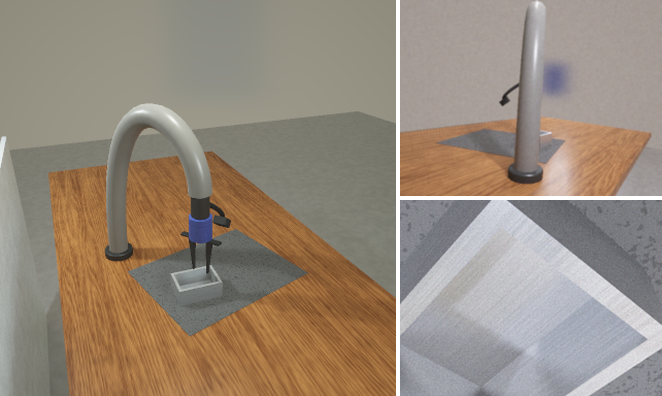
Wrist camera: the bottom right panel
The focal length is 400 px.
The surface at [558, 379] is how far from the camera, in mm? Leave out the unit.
178

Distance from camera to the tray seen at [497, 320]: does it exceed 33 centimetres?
No

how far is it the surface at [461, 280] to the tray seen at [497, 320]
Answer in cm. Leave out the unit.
2.9

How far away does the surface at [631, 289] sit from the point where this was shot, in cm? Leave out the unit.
14.6

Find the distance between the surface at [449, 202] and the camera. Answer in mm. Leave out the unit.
164

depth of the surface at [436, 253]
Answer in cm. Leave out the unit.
13.3

